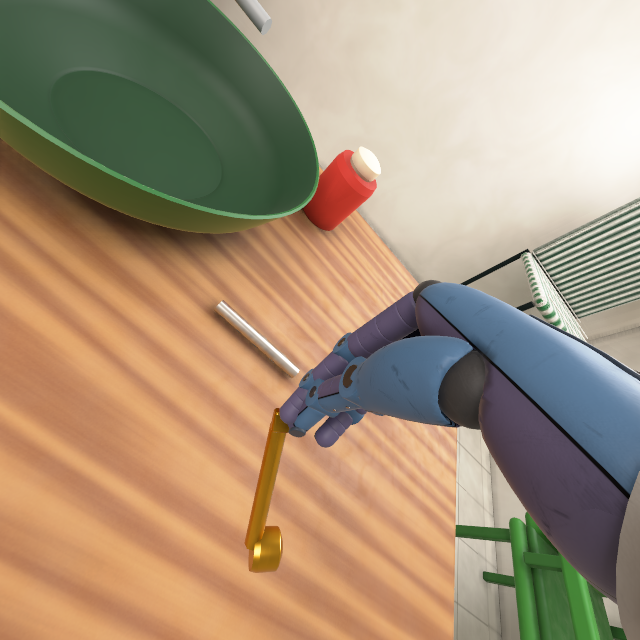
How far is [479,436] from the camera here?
2367 mm

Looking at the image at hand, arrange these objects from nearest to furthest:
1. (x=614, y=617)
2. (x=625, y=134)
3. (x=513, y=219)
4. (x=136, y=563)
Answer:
(x=136, y=563), (x=614, y=617), (x=625, y=134), (x=513, y=219)

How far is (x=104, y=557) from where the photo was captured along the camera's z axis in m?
0.230

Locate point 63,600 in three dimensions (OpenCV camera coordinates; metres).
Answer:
(-0.184, 0.201, 0.208)

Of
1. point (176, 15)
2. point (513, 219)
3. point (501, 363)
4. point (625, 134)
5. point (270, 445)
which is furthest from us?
point (513, 219)

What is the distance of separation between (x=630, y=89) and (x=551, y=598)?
2.398m

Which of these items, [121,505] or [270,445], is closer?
[270,445]

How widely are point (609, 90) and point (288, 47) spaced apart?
186.3cm

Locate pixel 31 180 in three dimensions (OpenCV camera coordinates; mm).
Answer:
(-299, -145, 302)

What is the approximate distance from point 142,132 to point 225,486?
0.476 m

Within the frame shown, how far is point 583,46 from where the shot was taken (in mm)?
1482

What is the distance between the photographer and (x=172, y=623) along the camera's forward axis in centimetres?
23.9

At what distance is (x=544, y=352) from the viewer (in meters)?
0.069

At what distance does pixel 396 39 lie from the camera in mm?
1703

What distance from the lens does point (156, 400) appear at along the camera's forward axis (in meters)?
0.296

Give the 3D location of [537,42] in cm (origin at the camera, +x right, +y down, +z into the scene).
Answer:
(114.0, -145.4, 152.6)

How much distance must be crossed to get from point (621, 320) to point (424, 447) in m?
2.716

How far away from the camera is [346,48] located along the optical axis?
1805 mm

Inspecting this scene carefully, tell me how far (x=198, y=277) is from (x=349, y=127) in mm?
2162

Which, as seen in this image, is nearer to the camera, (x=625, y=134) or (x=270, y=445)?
(x=270, y=445)

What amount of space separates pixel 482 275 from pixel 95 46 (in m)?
2.281

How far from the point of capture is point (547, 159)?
1.802m

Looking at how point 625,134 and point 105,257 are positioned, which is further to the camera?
point 625,134
